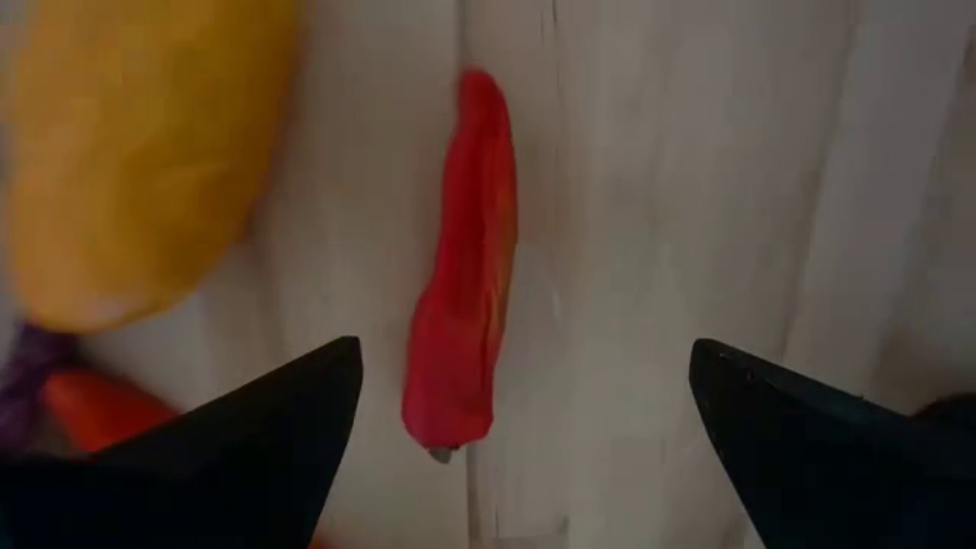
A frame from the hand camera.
For alignment with the yellow-green fruit located at (150, 81), would you move the gripper left or right? Answer: left
How far does the hand have to reach forward to get level with the yellow-green fruit located at (150, 81)? Use cm. No need to be exact. Write numbers in words. Answer: two centimetres
